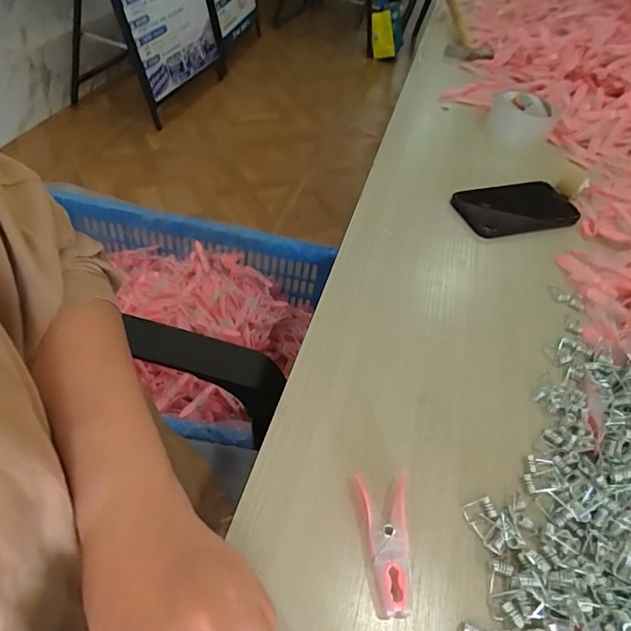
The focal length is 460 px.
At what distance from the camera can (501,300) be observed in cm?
45.6

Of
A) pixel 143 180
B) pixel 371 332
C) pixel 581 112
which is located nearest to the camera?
pixel 371 332

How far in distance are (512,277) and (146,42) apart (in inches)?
69.00

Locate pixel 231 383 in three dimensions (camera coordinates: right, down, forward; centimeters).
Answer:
(-8.9, 7.1, 48.9)

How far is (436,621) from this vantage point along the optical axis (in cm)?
26.3

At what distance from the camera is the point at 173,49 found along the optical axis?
1.749 metres

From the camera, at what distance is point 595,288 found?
0.461 m

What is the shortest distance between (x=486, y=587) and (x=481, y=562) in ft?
0.045

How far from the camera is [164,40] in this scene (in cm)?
173.0

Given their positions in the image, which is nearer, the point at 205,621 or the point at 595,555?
the point at 205,621

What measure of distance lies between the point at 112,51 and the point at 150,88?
190mm

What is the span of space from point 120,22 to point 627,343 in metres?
1.803

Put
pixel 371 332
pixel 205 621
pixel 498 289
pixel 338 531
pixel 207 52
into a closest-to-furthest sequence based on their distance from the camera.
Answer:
pixel 205 621
pixel 338 531
pixel 371 332
pixel 498 289
pixel 207 52

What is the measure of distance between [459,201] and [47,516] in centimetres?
49.8

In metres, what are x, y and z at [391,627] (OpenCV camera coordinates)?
(0.042, 0.173, 0.256)

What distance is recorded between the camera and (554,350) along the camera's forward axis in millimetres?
418

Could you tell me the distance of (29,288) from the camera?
25.5 cm

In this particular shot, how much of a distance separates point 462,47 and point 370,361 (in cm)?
79.0

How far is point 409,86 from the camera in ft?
2.727

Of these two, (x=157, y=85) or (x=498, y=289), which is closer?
(x=498, y=289)

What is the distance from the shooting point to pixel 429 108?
0.739 meters

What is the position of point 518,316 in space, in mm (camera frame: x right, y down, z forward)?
(194, 1, 443)

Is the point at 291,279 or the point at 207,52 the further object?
the point at 207,52
